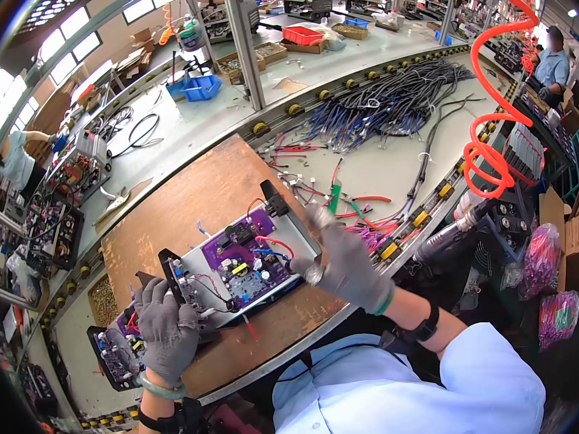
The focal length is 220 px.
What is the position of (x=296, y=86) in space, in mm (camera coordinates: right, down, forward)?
(21, -494, 735)

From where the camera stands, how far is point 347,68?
78.0cm

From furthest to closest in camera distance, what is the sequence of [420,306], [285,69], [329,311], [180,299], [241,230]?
[285,69] → [329,311] → [241,230] → [180,299] → [420,306]

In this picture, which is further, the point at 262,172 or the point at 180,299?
the point at 262,172

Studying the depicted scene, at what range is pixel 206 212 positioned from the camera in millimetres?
564

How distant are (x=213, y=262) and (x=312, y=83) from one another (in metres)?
0.731

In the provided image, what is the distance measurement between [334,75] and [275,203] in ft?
2.383

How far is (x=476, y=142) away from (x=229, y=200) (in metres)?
0.546

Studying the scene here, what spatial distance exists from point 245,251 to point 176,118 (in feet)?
2.330

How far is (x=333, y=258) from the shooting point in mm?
269

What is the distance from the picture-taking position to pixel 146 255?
53.3cm

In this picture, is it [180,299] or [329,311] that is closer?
[180,299]

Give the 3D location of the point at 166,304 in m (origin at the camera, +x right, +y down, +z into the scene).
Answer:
(-0.175, 0.124, 0.262)

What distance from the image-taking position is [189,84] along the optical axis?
0.753m

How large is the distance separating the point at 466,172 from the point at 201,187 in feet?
2.046

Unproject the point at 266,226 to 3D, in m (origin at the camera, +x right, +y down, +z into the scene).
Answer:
(-0.041, 0.016, 0.390)

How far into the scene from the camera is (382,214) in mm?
589

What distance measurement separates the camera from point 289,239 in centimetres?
36.7

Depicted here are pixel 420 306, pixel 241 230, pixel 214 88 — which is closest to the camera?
pixel 420 306

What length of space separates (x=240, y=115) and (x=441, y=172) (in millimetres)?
739

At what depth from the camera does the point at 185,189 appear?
0.601 metres

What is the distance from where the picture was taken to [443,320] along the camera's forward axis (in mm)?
252

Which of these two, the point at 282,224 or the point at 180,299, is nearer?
the point at 180,299
